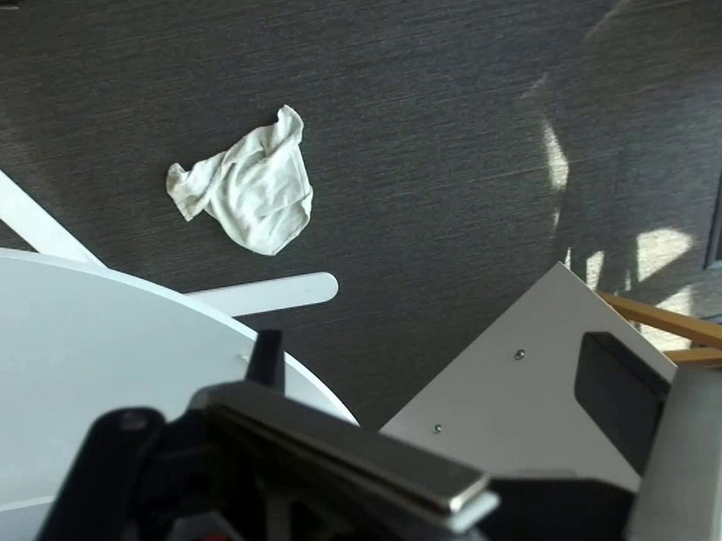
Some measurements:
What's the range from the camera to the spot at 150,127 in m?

1.18 metres

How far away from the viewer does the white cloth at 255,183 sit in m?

1.26 metres

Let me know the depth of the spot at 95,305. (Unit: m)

0.52 metres

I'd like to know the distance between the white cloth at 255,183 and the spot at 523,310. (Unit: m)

0.88 metres

